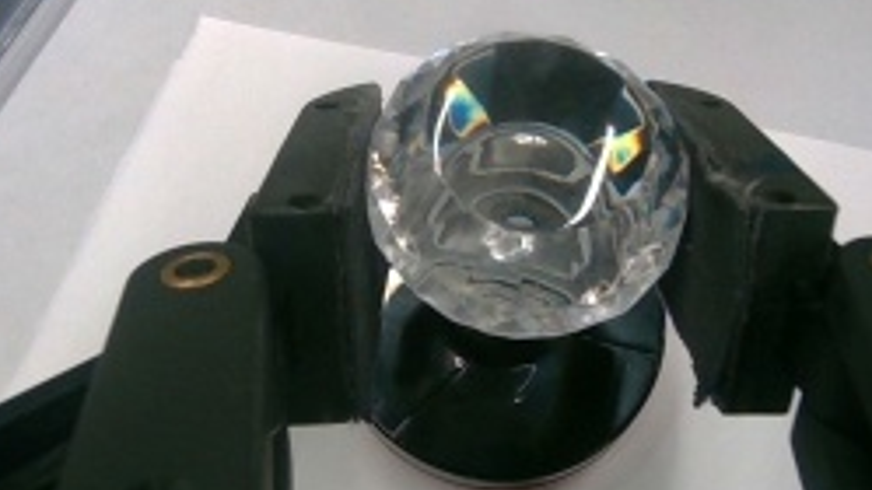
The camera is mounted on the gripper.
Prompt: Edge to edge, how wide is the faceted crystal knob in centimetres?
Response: roughly 3.4 cm

